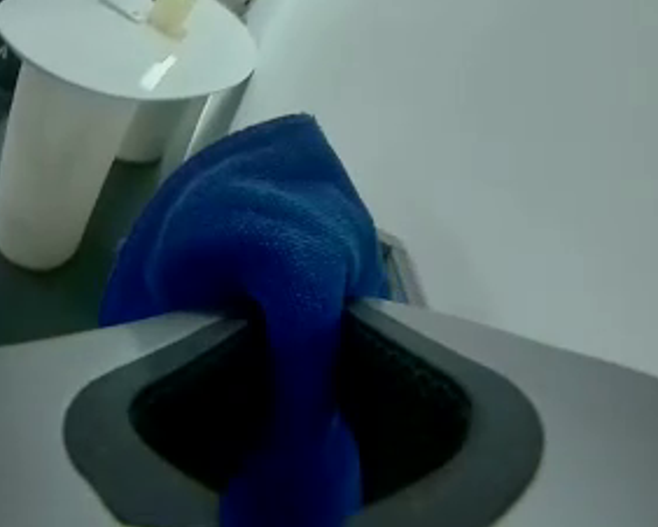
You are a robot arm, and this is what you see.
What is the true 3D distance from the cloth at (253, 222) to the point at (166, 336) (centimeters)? 4.0 cm.
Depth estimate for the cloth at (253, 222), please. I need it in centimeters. 10.5 cm.
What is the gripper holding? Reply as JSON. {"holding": "blue cloth"}
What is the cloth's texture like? Soft, finely textured fabric
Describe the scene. A gripper with grey and black jaws is in the foreground, with a bunched blue cloth between them. A white round-topped object with a cylindrical base stands at the upper left on a dark floor. A plain pale surface fills the right side.
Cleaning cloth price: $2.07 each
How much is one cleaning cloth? One cleaning cloth costs $2.07.
